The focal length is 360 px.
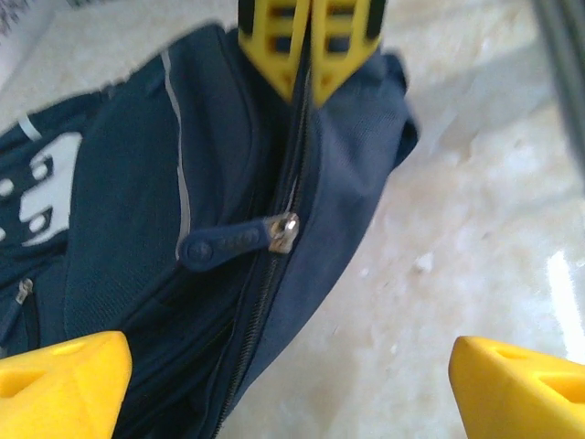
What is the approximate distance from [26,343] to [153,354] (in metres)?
0.14

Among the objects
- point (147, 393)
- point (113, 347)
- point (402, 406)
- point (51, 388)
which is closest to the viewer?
point (51, 388)

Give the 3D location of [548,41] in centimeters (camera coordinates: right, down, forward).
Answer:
(23.2, -16.0, 31.4)

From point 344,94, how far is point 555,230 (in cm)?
18.0

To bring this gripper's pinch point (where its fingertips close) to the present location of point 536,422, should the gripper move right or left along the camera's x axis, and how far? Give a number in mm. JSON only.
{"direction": "right", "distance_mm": 44}

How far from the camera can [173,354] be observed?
15.8 centimetres

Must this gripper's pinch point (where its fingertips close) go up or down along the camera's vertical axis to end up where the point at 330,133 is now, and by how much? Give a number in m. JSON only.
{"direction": "up", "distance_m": 0.071}

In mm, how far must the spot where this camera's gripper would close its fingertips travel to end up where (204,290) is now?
71

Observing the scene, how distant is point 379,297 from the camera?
9.74 inches

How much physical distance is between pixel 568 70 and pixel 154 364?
14.85 inches

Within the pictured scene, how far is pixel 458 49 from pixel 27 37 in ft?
2.18

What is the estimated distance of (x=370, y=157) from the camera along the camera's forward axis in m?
0.15

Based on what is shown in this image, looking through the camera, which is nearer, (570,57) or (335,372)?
(335,372)

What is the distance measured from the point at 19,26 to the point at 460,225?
724 mm

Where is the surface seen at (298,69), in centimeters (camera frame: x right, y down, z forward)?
(0.5, -6.1, 14.3)

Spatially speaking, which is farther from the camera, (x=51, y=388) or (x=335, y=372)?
(x=335, y=372)

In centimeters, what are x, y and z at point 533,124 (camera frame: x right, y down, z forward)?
(19.3, -7.6, 27.8)

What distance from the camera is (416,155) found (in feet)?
0.96

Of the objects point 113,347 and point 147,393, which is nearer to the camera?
point 113,347

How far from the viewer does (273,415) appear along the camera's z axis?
229 millimetres

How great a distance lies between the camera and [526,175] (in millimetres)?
260

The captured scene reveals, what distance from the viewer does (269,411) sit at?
23.2 centimetres

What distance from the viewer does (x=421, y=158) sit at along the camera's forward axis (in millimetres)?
290

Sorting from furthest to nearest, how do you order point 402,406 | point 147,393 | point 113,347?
1. point 402,406
2. point 147,393
3. point 113,347

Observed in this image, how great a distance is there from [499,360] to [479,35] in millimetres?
361

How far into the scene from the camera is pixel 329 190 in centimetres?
13.6

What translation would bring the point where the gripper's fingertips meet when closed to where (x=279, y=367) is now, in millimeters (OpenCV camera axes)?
(-6, 64, 149)
